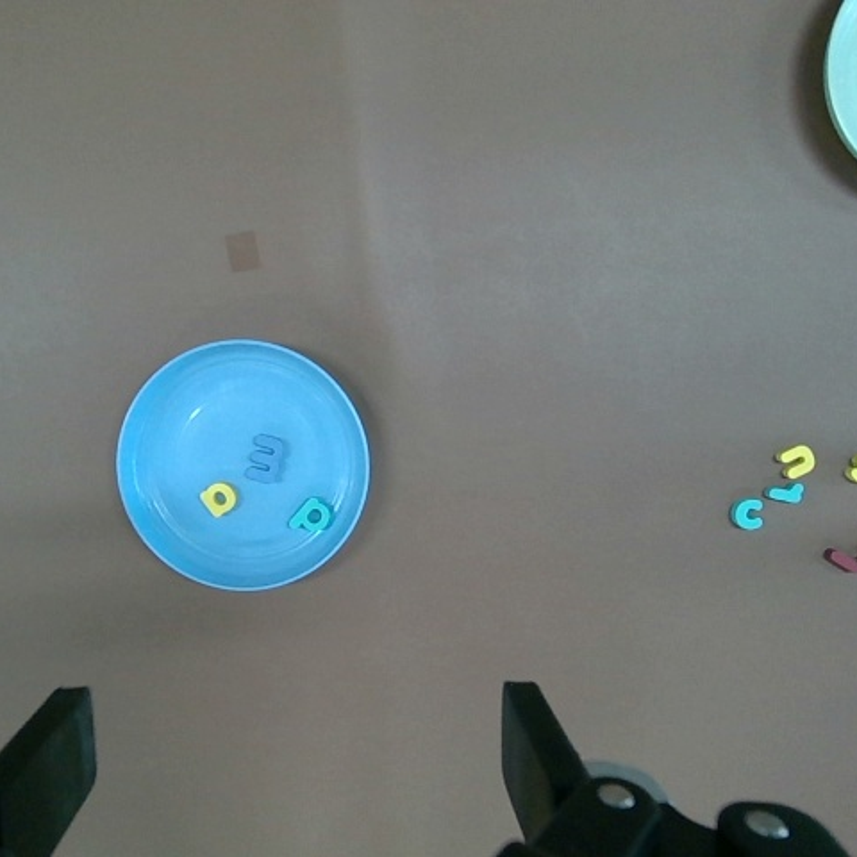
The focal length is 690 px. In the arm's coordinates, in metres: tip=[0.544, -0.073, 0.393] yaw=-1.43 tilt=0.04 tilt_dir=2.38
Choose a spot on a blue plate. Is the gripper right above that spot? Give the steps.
Blue plate: at (241, 447)
Going straight down, the gripper lands at: (346, 460)
Offset right in the picture ≈ -0.083 m
Offset up in the picture ≈ 0.011 m
Picture right, in the arm's axes = (cos(yaw), sin(yaw)) = (cos(-1.43), sin(-1.43)) = (0.140, -0.990)
Picture up, in the arm's axes = (-sin(yaw), cos(yaw)) = (0.990, 0.140)
Move = offset right · picture right + offset up · picture up = -0.083 · (0.140, -0.990) + 0.011 · (0.990, 0.140) = (-0.001, 0.084) m
New position = tip + move = (0.544, -0.073) + (-0.001, 0.084) = (0.543, 0.011) m
Length of the move = √((-0.001)² + 0.084²) = 0.084 m
Lined up (within 0.02 m)? 0.084 ≥ 0.02, so no
